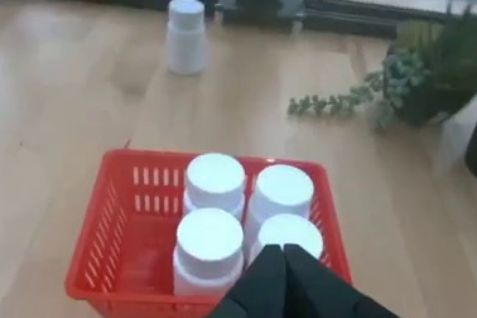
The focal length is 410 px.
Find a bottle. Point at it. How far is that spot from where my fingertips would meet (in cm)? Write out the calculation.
Where the fingertips would meet: at (283, 270), depth ≈ 10.9 cm
Bottle: at (187, 51), depth ≈ 44.0 cm
Forward = object depth - fingertip depth = 44.0 - 10.9 = 33.1 cm
Right of the fingertips ≈ -7.1 cm
Down from the fingertips ≈ -17.9 cm
Total distance = √(forward² + right² + down²) = √(33.1² + (-7.1)² + (-17.9)²) = 38.3 cm
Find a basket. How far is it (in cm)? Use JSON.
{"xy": [120, 274], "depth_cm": 27.8}
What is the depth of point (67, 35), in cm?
49.4
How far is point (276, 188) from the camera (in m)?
0.258
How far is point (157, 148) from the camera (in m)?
0.373
